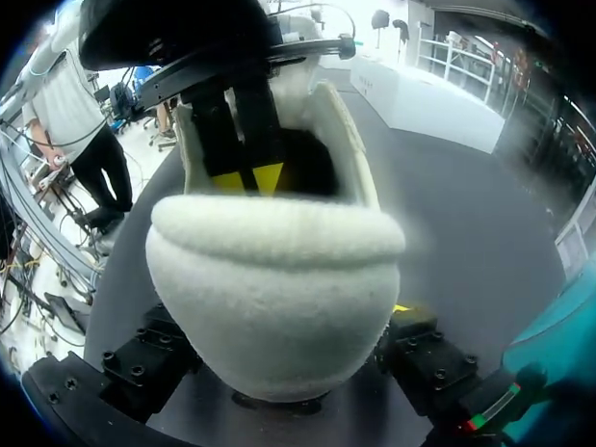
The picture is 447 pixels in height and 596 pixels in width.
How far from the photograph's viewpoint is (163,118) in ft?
5.41

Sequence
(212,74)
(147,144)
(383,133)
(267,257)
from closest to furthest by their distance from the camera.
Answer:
(267,257) → (212,74) → (383,133) → (147,144)

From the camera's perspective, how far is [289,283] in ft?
0.14

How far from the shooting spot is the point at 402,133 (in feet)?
0.94

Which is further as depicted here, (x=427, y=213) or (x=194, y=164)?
(x=427, y=213)

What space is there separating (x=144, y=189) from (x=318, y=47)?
257 mm

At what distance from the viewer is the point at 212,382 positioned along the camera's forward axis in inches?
3.57

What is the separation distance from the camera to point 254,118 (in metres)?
0.10

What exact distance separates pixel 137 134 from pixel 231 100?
144.62 inches

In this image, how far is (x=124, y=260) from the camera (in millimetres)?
145

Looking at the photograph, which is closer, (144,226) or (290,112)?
(290,112)

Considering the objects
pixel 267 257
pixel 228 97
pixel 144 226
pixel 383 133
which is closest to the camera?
pixel 267 257

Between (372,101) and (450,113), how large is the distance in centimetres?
17.6

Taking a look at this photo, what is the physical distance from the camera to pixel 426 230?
0.532 ft

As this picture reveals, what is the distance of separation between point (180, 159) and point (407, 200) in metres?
0.30

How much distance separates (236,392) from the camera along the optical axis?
0.290ft

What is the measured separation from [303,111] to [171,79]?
84 millimetres

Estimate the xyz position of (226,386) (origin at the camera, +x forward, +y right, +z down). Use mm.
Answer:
(90, -43, 102)

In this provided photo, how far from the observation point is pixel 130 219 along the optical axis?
0.587 feet

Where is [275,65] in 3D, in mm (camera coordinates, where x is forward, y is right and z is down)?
(94, -13, -95)

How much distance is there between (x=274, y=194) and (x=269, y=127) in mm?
42

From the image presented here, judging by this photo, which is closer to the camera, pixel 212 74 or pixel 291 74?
pixel 212 74

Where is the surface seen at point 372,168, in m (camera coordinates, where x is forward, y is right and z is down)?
(0.220, 0.086, -0.064)
